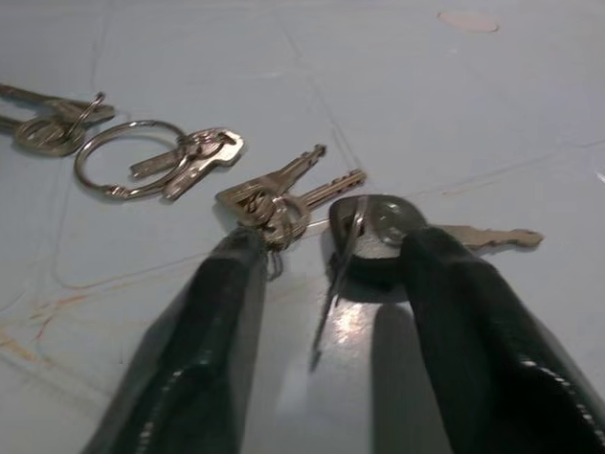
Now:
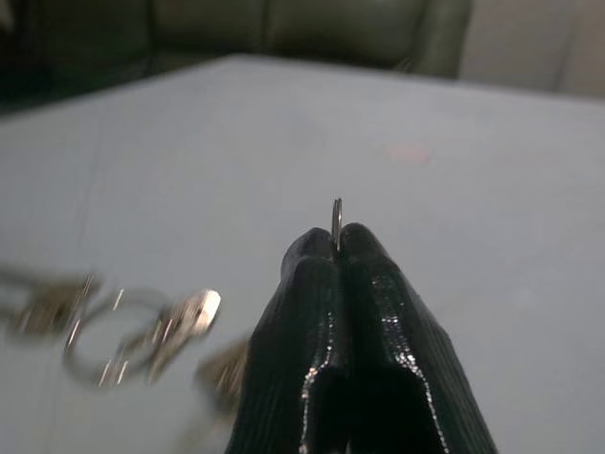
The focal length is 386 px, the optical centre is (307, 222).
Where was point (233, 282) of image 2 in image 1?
[264, 119]
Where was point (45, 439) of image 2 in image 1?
[51, 240]
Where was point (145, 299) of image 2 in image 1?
[164, 126]
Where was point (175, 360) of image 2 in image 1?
[195, 185]
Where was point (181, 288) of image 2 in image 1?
[205, 120]
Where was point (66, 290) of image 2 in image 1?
[78, 110]
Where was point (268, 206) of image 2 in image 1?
[309, 55]
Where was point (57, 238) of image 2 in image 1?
[71, 64]
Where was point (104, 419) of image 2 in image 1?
[114, 230]
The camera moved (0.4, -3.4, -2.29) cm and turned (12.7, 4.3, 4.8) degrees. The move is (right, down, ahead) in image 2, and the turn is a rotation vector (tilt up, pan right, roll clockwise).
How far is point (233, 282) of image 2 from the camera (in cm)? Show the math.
In image 1: (264, 119)
Lens distortion: small
With the camera's turn undone = (264, 119) rotated by (-12.7, -4.3, -4.8) degrees = (231, 211)
Parallax in y = 211 - 282 = -71 px
Pixels from centre = 211 - 222 = -11 px
Depth = (focal length * move down - pixels from centre * move ahead) / parallax = (386 * (-3.4) - (-11) * (-2.29)) / (-71) = (-1312.4 - 25.19) / (-71) = -1337.59 / (-71) = 18.8 cm
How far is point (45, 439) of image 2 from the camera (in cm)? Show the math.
In image 1: (51, 240)
Lens distortion: small
With the camera's turn undone = (51, 240) rotated by (-12.7, -4.3, -4.8) degrees = (1, 357)
Parallax in y = 357 - 439 = -82 px
Pixels from centre = 357 - 222 = 135 px
Depth = (focal length * move down - pixels from centre * move ahead) / parallax = (386 * (-3.4) - 135 * (-2.29)) / (-82) = (-1312.4 - (-309.15)) / (-82) = -1003.25 / (-82) = 12.2 cm
